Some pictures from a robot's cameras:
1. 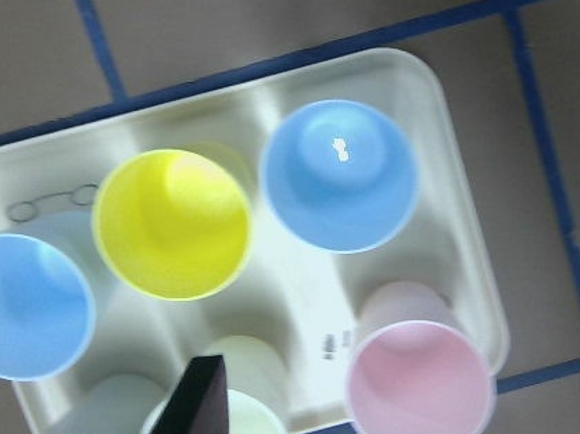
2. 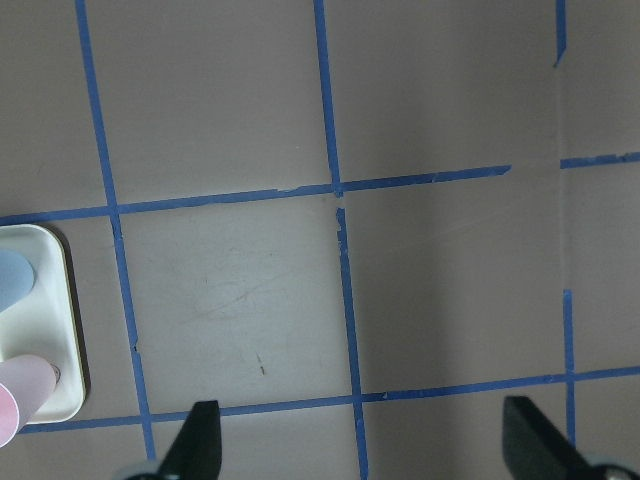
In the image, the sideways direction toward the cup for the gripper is left.
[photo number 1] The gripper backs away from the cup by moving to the left.
